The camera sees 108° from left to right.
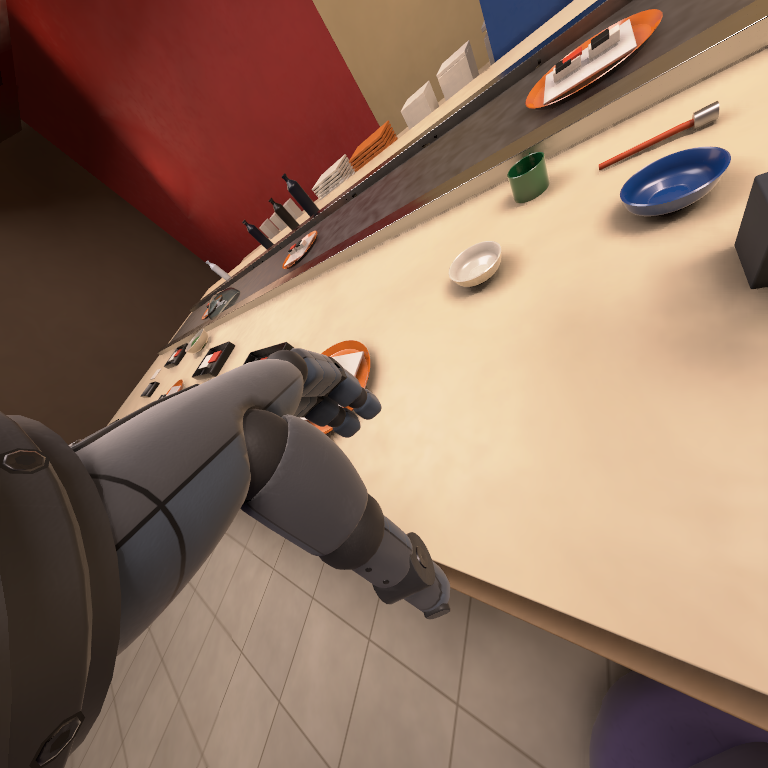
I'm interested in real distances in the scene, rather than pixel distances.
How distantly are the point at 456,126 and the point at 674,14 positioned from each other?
0.58 m

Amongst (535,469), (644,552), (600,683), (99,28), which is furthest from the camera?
(99,28)

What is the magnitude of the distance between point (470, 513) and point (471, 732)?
1.09m

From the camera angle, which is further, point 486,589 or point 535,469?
point 486,589

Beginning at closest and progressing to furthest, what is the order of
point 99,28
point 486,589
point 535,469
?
point 535,469, point 486,589, point 99,28

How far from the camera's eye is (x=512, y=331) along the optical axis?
16.78 inches

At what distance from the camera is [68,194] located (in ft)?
11.09

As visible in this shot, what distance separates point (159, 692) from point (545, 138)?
3.22 m

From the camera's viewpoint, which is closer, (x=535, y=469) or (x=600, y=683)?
(x=535, y=469)

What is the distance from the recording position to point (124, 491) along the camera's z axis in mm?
41

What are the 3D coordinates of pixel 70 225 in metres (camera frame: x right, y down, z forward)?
(-3.861, -1.952, 3.379)

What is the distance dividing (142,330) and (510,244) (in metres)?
4.93

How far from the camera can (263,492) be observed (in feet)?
0.21

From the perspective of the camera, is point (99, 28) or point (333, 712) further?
point (99, 28)

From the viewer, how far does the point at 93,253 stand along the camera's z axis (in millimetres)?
3517

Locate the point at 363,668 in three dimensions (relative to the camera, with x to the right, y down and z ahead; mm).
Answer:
(-84, 1164, 1123)

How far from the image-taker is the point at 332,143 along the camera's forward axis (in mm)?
2293

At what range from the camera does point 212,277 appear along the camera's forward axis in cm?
456.5

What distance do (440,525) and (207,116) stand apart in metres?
3.60

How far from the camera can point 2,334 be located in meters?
2.96

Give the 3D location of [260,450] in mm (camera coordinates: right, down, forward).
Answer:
(-29, 16, 65)

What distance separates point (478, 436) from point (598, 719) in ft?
2.95

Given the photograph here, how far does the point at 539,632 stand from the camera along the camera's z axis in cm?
88.0
